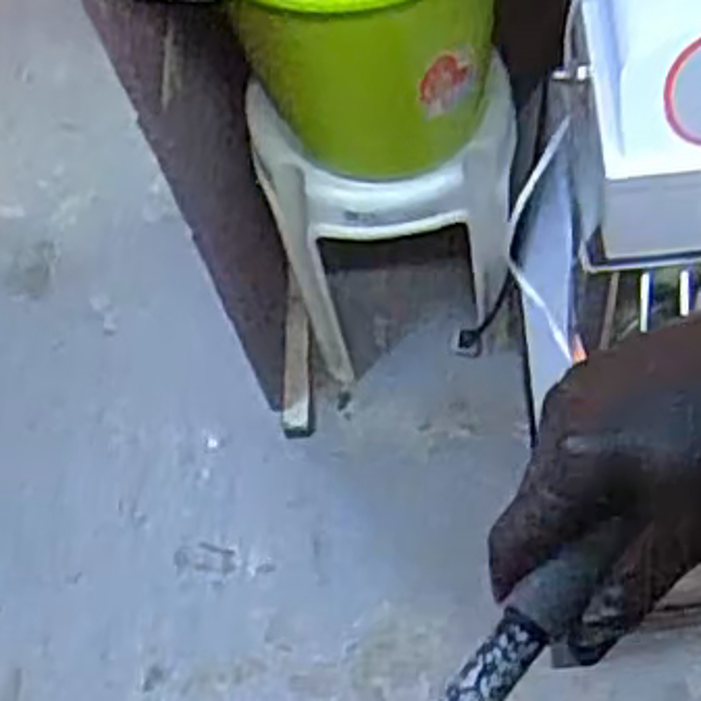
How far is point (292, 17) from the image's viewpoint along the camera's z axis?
1160mm

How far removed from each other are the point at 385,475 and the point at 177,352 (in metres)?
0.359

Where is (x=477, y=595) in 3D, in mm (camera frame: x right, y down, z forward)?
(176, 345, 1623)

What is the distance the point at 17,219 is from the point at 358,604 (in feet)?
2.804

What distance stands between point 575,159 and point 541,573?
72.7 cm

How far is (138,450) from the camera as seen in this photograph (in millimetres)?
1774

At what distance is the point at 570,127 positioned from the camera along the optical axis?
1.044 m

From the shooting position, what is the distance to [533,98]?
1.328 metres

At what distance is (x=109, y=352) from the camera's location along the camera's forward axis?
1.874m

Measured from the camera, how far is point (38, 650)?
1.691 m

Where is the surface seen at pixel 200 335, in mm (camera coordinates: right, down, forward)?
(-216, -16, 1812)

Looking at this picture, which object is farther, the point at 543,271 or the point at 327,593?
the point at 327,593

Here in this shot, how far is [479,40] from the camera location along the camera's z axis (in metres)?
1.237

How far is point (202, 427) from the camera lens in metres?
1.757

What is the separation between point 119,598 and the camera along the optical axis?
5.504 feet

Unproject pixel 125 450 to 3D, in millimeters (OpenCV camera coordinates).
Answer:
(-324, 151, 1785)

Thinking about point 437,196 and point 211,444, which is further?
point 211,444

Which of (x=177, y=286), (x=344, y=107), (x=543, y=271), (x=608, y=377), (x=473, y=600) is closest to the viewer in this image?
(x=608, y=377)

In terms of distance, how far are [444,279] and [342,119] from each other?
42.0 cm

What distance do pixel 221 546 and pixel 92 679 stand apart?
0.818ft

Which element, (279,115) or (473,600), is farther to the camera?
(473,600)

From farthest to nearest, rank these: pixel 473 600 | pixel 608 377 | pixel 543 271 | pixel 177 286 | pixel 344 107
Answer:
pixel 177 286
pixel 473 600
pixel 344 107
pixel 543 271
pixel 608 377

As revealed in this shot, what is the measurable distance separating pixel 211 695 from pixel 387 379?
52.0 centimetres
